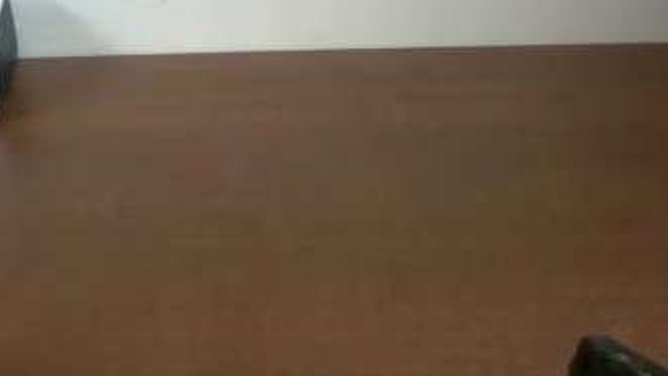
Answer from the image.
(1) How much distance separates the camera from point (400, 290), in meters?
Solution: 0.361
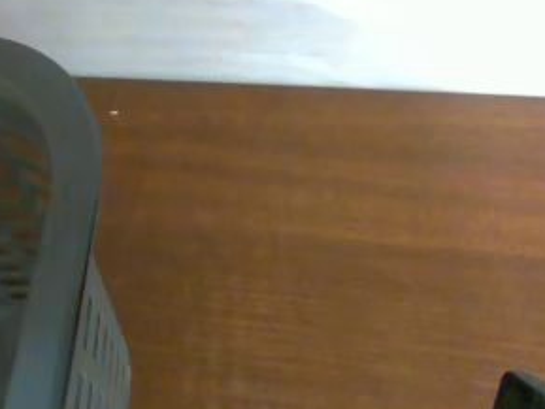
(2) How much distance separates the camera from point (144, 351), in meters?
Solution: 0.463
